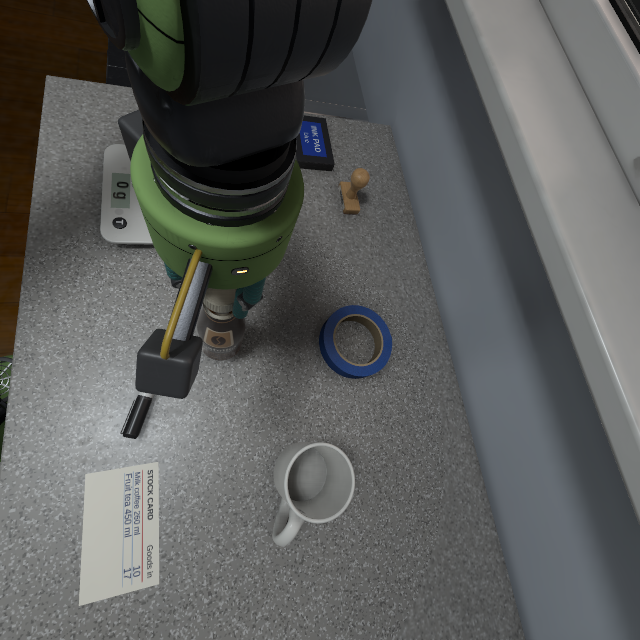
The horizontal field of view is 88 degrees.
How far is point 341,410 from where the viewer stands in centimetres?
48.5

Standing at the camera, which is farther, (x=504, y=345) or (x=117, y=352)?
(x=504, y=345)

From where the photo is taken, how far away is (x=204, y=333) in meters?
0.36

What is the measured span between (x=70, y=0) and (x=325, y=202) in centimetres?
221.6

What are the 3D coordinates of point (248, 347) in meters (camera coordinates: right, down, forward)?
(-0.103, 0.040, 0.476)

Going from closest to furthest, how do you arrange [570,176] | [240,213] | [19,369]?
[240,213], [570,176], [19,369]

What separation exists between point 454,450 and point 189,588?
39.9 cm

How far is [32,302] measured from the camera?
0.42m

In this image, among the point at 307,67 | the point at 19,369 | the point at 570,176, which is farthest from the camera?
the point at 19,369

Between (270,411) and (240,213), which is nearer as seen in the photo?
(240,213)

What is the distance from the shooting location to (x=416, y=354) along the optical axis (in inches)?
21.68

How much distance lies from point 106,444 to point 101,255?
252 millimetres

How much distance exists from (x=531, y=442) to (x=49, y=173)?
76.7cm

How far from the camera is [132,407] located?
16.20 inches

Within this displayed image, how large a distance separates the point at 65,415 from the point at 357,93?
2.730 feet

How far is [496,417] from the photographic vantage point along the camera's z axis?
0.49 m

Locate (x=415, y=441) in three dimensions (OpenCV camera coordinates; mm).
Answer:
(146, 186, 502)

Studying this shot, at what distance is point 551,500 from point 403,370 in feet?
0.80

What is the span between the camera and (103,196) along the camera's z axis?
0.47 m

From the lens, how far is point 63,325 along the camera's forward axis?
41.8 centimetres

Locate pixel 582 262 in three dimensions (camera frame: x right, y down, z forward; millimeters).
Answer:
(257, -56, 322)

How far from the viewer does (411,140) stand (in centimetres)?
64.9
